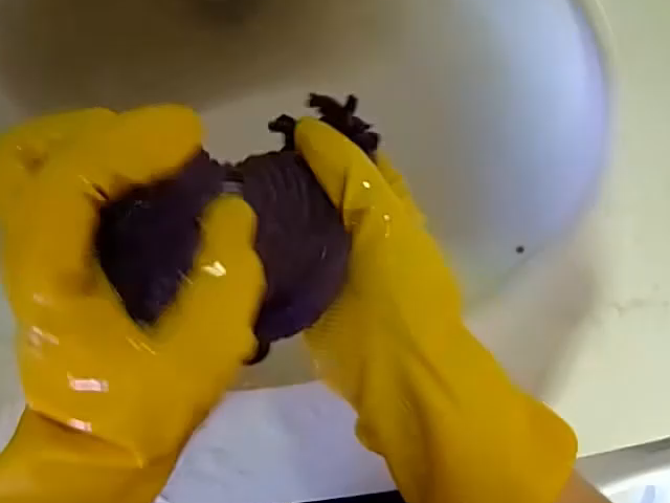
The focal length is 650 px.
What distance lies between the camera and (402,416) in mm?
283

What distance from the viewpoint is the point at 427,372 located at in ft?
0.892

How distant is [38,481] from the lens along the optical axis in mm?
206

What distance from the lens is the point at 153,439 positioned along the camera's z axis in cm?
20.2

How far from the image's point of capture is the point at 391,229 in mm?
277

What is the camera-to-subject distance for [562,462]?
10.93 inches

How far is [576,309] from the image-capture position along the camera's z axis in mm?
437

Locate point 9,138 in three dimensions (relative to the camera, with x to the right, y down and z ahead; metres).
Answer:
(-0.106, -0.039, 0.189)

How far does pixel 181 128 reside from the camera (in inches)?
8.16

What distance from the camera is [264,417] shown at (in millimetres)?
412
